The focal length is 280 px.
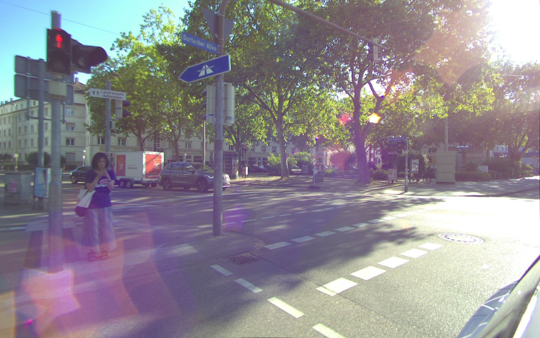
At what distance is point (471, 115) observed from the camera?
49932 mm

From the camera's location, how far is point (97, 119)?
133ft

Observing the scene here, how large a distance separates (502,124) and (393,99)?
31.2 meters

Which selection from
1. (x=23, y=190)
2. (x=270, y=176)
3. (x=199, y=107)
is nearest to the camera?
(x=23, y=190)

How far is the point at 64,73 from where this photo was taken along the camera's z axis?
3.75m

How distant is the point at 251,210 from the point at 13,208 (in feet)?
23.7

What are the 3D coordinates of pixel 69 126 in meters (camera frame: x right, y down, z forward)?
(-41.03, -7.79, 58.25)

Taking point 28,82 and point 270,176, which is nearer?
point 28,82

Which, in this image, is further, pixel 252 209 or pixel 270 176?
pixel 270 176

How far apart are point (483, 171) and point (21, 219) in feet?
118

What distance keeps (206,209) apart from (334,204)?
466 centimetres

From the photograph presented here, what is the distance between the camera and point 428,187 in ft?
61.7

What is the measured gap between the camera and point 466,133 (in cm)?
5266

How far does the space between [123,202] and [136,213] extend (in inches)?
138

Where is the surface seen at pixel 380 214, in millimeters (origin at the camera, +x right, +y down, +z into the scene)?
(3378, 1388, 8281)

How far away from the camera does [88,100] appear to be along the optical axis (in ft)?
126

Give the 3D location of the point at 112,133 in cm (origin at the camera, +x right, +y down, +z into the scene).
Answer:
(-2481, -500, 4506)

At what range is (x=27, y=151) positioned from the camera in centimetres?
6388

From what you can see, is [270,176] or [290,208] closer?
[290,208]

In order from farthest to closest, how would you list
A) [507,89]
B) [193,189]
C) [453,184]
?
[507,89] > [453,184] > [193,189]

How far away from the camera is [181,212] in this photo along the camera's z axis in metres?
8.86

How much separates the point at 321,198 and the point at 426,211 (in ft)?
14.5

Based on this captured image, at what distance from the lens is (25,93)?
328 inches
